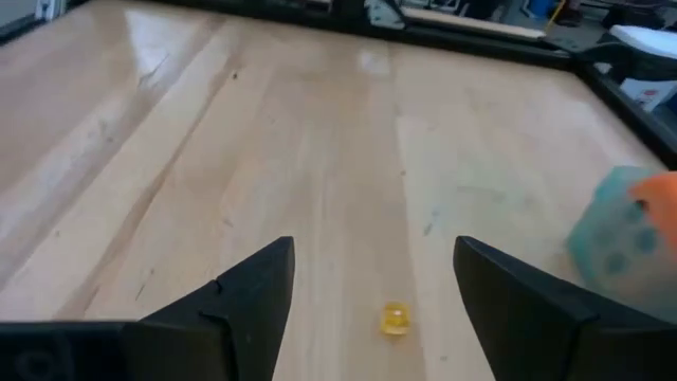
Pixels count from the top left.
Query: Would the tiny translucent yellow die at 396,321 go between two walls 3 centimeters apart? (yes/no)
Result: Yes.
Query: Camera-to-tiny translucent yellow die at 396,321 range in centimeters? No need to be exact.
Result: 19
